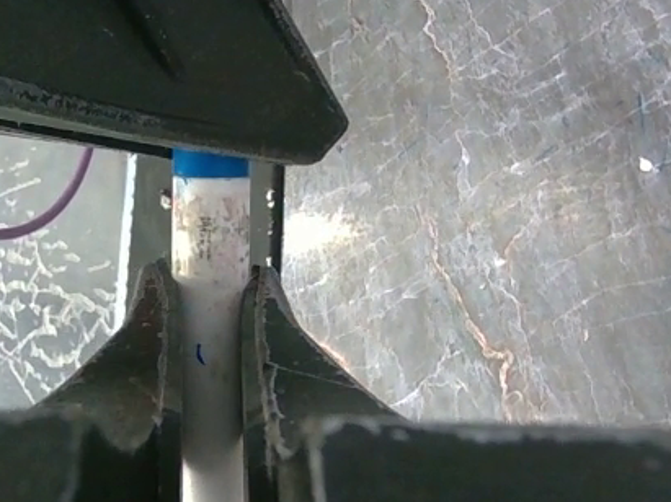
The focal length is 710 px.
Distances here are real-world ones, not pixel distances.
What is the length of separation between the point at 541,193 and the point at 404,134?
66 mm

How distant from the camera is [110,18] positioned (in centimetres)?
9.5

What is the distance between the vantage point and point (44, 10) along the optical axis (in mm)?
87

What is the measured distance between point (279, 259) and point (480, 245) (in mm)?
103

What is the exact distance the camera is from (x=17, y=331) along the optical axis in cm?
49.0

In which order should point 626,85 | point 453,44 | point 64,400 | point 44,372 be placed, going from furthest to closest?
1. point 44,372
2. point 453,44
3. point 626,85
4. point 64,400

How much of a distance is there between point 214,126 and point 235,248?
2.5 cm

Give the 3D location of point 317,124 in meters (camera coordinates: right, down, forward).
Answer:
(-0.004, -0.023, 0.129)

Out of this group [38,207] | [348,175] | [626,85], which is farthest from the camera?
[38,207]

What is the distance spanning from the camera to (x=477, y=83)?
285 millimetres

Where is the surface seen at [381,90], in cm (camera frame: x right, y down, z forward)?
(1.9, -7.1, 31.4)

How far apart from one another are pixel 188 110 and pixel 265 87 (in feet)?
0.056

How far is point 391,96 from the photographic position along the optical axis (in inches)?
12.22

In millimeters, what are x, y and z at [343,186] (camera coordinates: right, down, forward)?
(3, -29, 321)

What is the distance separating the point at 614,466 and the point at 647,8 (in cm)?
24.8

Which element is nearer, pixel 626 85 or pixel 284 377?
pixel 284 377

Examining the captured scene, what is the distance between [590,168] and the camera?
0.254m

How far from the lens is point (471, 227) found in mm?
280

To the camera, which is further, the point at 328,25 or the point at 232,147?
the point at 328,25

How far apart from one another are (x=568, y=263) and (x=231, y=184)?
0.536ft

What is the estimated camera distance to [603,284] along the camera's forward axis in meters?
0.248

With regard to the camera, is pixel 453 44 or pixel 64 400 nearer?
pixel 64 400

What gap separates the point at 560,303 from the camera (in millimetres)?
256
